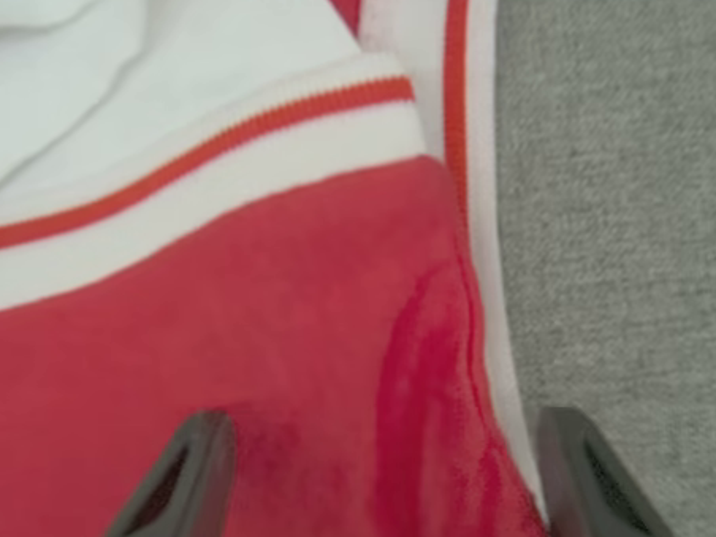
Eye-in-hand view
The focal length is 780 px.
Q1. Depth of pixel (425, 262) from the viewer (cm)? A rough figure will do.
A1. 11 centimetres

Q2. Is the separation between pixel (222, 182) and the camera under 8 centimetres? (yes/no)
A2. no

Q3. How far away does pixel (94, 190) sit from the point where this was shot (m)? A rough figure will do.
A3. 0.12 metres

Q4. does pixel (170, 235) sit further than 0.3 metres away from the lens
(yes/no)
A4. no

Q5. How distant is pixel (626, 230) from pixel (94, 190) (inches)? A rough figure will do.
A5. 3 inches

